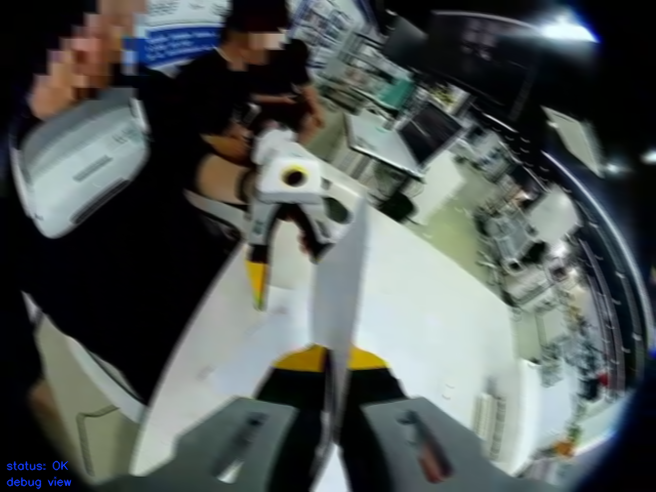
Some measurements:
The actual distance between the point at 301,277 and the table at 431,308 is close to 0.375 m.
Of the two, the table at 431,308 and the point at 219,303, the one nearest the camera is the point at 219,303.
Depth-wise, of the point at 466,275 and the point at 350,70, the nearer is the point at 466,275.
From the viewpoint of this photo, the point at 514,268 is 2.110 m away.
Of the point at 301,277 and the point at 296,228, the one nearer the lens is the point at 301,277.
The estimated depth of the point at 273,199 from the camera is 0.243 m.
